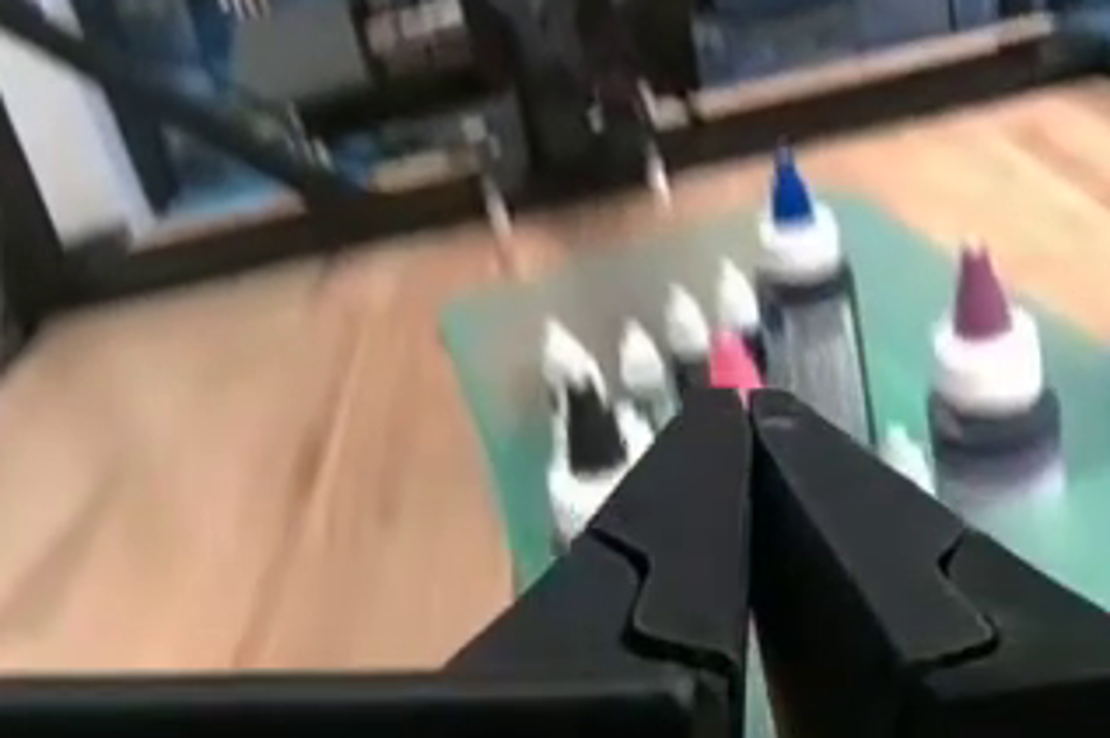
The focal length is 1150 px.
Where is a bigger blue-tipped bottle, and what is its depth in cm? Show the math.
Position in the image: (810, 309)
Edges: (762, 305), (852, 293)
Span in pixels = √((852 − 762)² + (305 − 293)²) = 91 px
Actual span ≈ 3.1 cm
Depth = focal length × actual span / span in pixels = 1150 × 3.1 / 91 = 39.2 cm
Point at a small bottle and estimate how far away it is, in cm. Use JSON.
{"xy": [684, 320], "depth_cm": 47.0}
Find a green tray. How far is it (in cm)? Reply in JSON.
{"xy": [1104, 533], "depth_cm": 27.3}
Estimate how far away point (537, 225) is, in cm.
72.3
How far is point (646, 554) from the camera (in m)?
0.07
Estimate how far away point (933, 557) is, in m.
0.07
